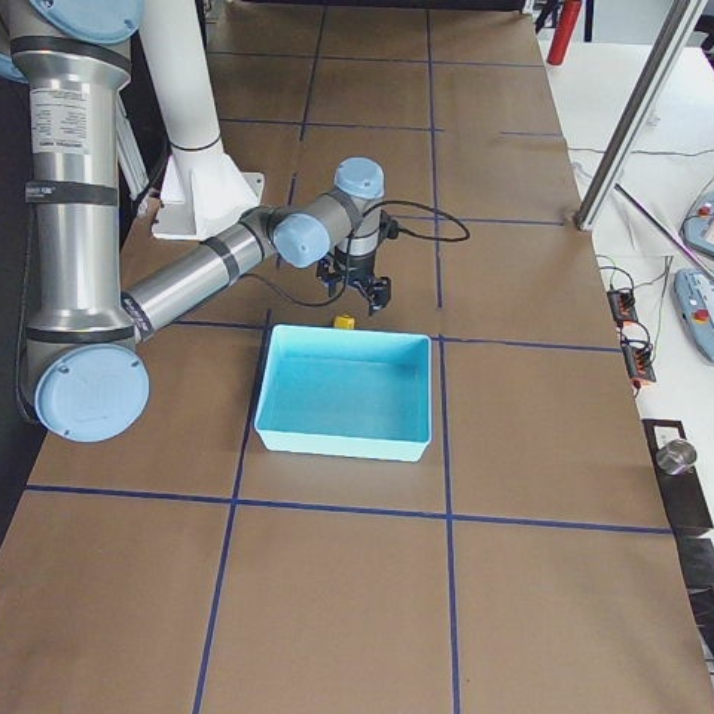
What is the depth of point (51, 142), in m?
0.568
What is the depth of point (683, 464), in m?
1.086
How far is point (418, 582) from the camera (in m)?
0.942
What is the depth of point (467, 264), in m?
1.375
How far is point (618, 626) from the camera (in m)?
0.904
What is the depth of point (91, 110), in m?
0.570
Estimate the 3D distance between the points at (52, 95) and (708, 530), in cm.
128.5
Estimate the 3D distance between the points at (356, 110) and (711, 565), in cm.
152.7
